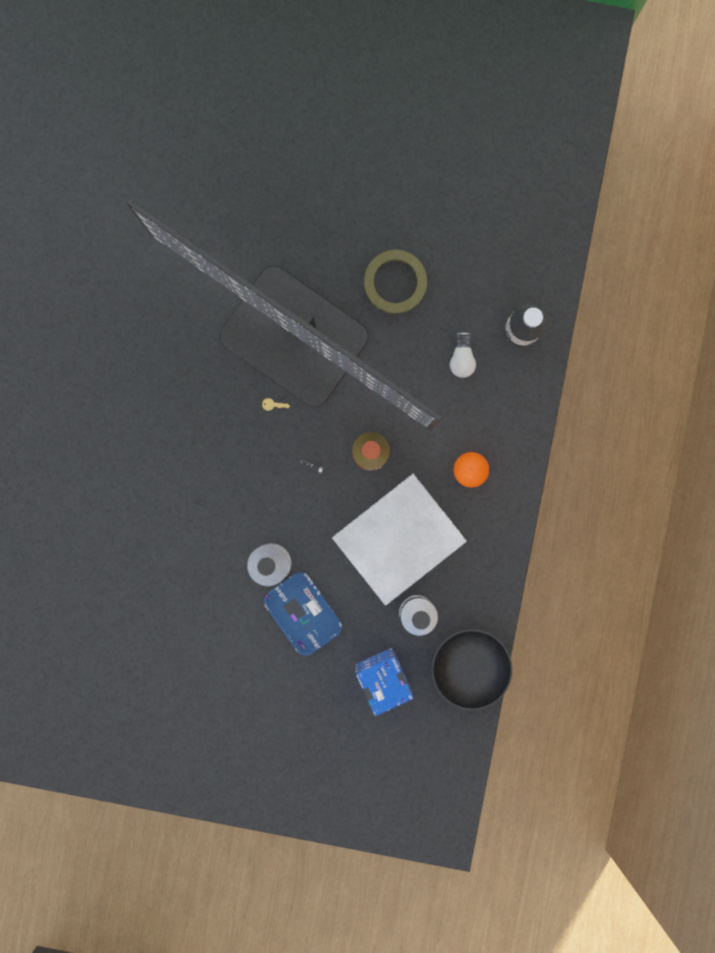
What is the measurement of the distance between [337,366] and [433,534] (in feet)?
1.120

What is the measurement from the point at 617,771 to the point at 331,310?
4.072 feet

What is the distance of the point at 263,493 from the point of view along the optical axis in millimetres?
3472

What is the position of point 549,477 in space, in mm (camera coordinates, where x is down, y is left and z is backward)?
(3, -394, -4118)

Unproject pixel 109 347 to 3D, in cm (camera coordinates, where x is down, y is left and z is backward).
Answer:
(-22.3, 42.9, -347.6)

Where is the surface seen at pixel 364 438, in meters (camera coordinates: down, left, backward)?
(-0.063, -0.012, -3.367)

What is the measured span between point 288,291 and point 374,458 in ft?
1.147

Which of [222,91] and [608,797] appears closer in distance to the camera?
[222,91]

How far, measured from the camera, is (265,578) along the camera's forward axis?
10.836 feet

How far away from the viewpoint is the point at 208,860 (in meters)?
4.106

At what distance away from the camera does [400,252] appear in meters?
3.454

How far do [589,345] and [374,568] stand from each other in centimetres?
96.3

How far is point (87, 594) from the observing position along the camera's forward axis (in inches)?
136.59

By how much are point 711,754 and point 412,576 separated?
57.4cm

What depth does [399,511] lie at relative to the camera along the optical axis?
11.098 feet

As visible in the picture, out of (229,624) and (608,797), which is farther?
(608,797)

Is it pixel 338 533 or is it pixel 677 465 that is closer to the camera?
pixel 338 533

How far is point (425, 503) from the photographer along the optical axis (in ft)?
11.099

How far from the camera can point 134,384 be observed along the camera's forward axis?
11.400ft

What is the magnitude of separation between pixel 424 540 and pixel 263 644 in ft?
1.116

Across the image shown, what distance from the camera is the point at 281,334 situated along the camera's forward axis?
11.372 ft
